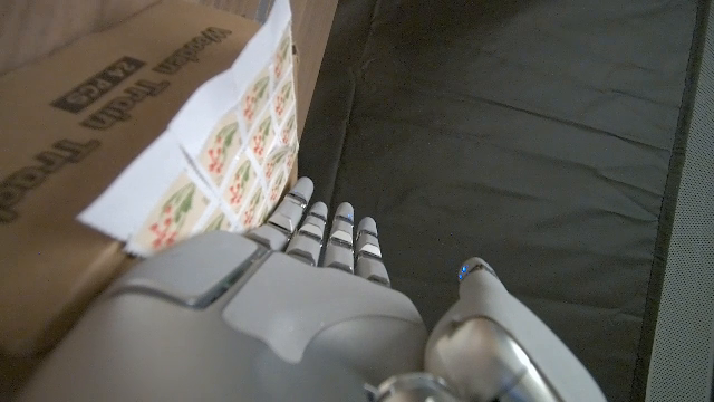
**Question:** In this picture, how far from the camera is pixel <426, 124>?
**Answer:** 53.3 cm

**Question:** How far away from the viewer does pixel <432, 78> sit?
**Answer:** 55.0 cm

**Question:** From where this photo was taken, how far away is pixel <605, 128>?
**Answer:** 56.7 cm

**Question:** Let me know the depth of pixel <428, 285>.
**Answer:** 50.3 cm

**Question:** I need to know: is pixel <436, 154> over 88 cm from the camera? (yes/no)
**Answer:** no

**Question:** Quick one: depth of pixel <608, 213>?
**Answer:** 55.6 cm

**Question:** Tell me the distance from the viewpoint to pixel <501, 239>.
**Answer:** 52.6 cm

